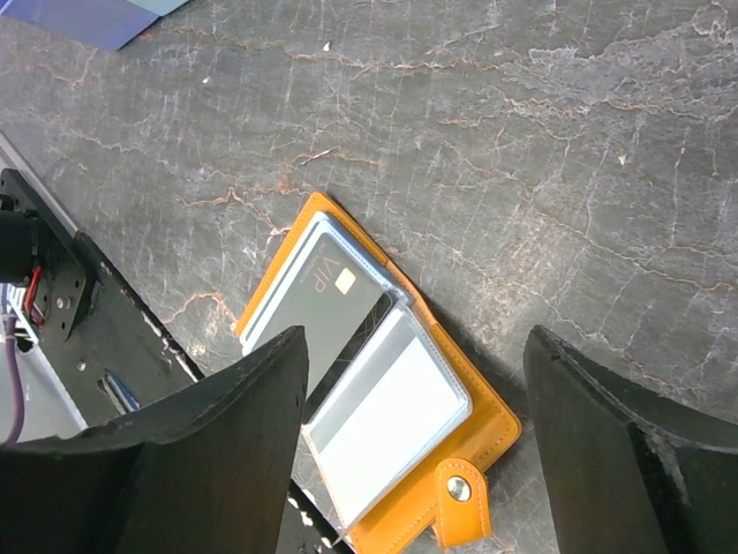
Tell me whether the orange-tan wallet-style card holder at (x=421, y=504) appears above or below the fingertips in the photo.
Below
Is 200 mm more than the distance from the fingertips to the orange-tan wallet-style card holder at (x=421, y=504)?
Yep
